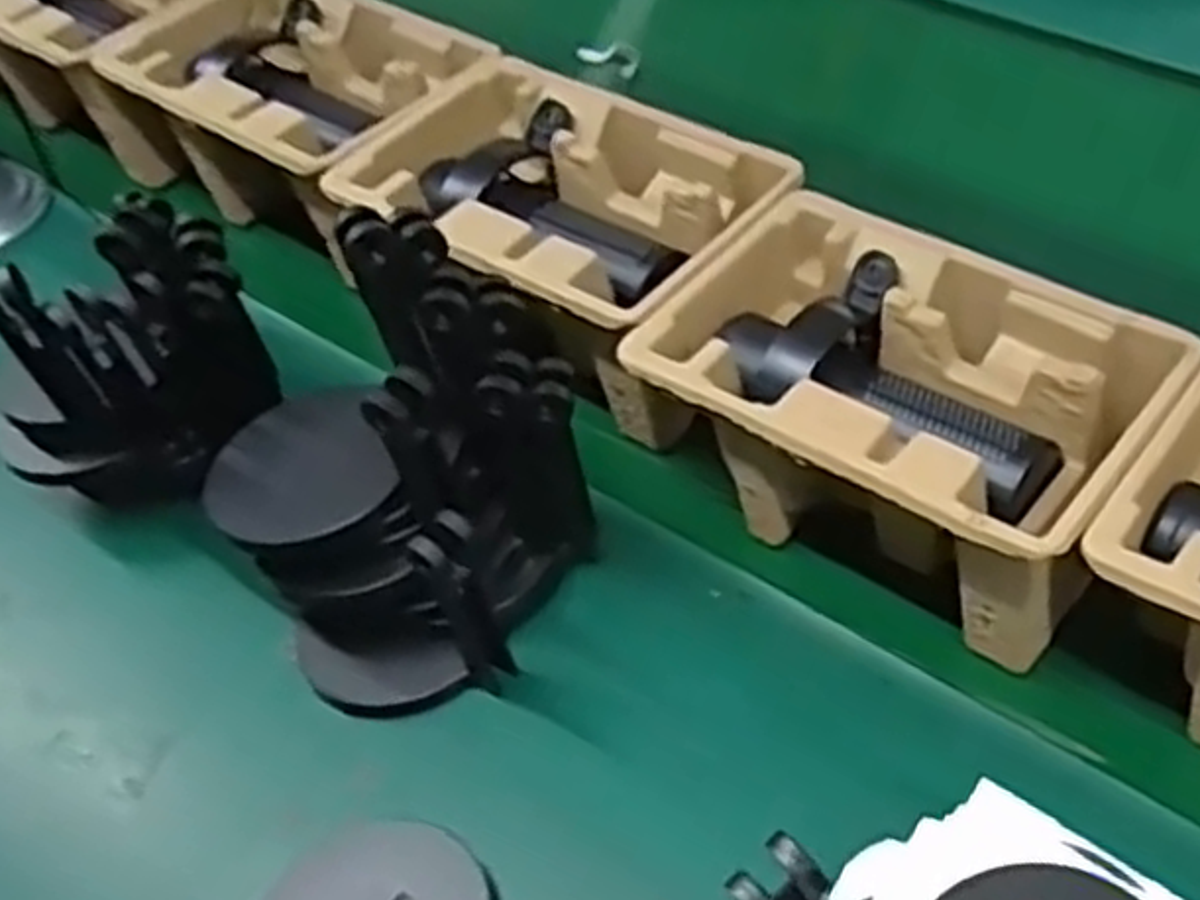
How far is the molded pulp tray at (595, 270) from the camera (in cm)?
71.7
